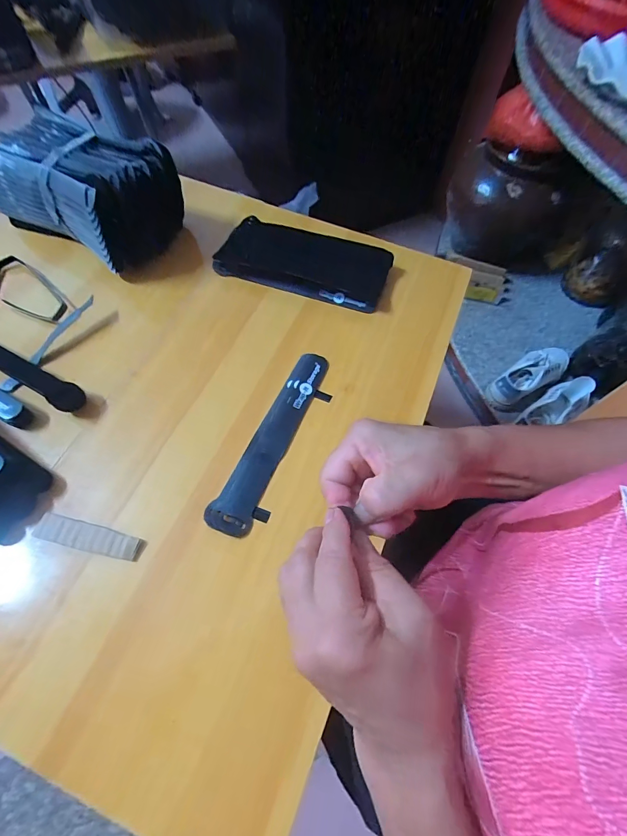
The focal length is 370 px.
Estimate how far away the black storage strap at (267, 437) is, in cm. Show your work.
Endpoints: (328, 364), (223, 534)
Actual size ≈ 19.1 cm
Size in the image = √((328 − 223)² + (534 − 364)²) = 200 px
Depth = focal length × actual size / size in the image = 370 × 19.1 / 200 = 35.3 cm
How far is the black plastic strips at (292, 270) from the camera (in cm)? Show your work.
Endpoints: (224, 242), (386, 284)
Actual size ≈ 20.8 cm
Size in the image = √((386 − 224)² + (284 − 242)²) = 167 px
Depth = focal length × actual size / size in the image = 370 × 20.8 / 167 = 46.1 cm
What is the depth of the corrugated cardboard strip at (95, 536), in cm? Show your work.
Endpoints: (36, 523), (143, 551)
Actual size ≈ 9.1 cm
Size in the image = √((143 − 36)² + (551 − 523)²) = 111 px
Depth = focal length × actual size / size in the image = 370 × 9.1 / 111 = 30.3 cm
